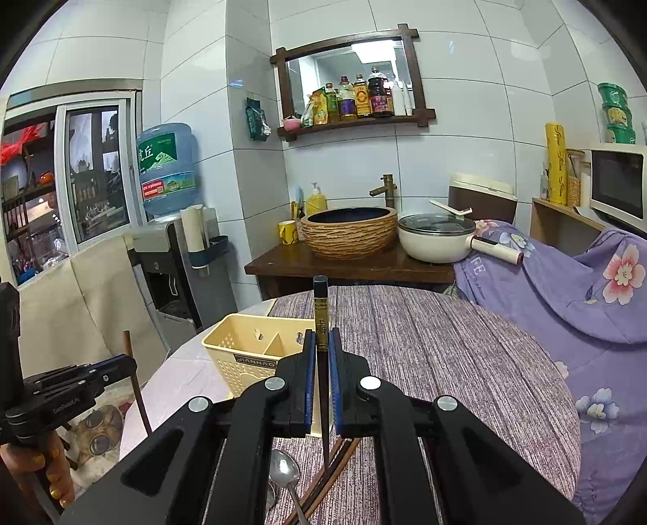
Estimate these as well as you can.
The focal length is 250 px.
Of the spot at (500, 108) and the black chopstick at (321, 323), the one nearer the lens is the black chopstick at (321, 323).
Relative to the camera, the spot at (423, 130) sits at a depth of 956 mm.
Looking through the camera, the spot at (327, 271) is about 873 mm away.
